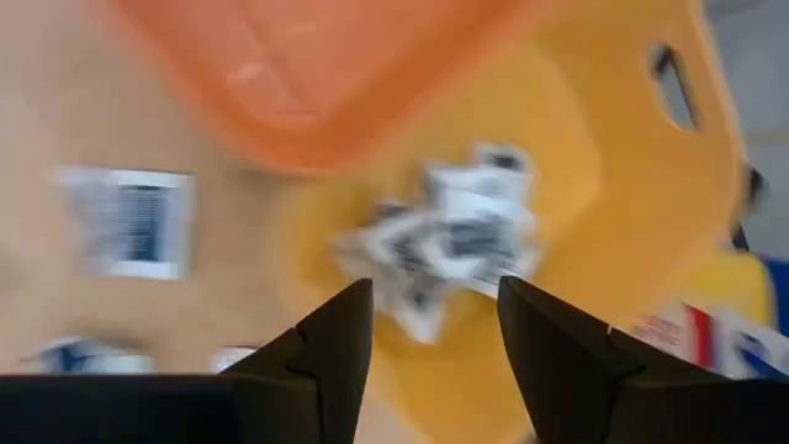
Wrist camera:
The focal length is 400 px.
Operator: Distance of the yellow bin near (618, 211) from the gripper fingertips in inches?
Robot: 7.0 inches
